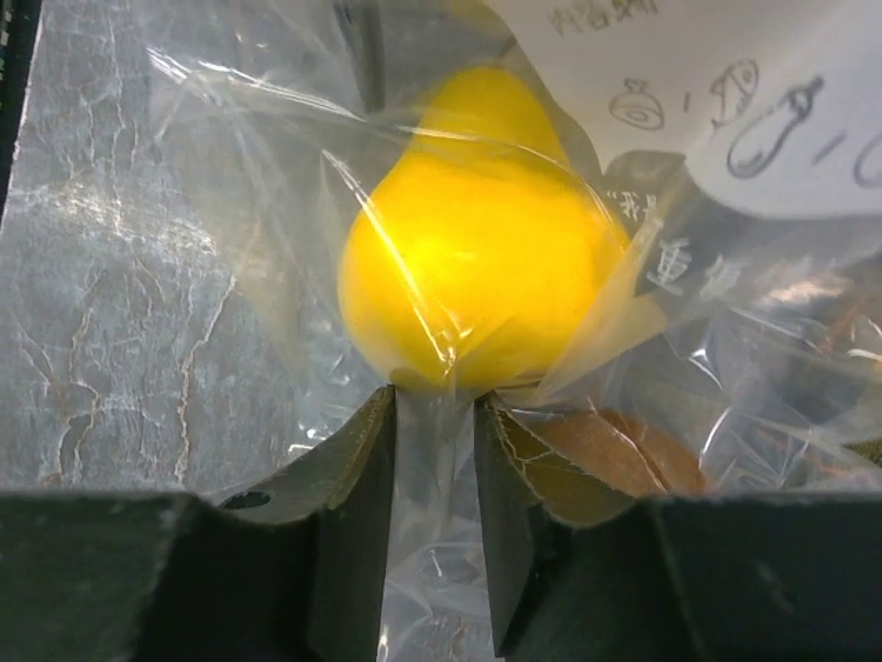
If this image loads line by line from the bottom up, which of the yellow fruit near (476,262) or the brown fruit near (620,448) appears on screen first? the brown fruit
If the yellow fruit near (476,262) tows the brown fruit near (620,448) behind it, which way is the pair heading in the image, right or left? left
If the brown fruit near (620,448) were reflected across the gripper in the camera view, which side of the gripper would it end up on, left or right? left
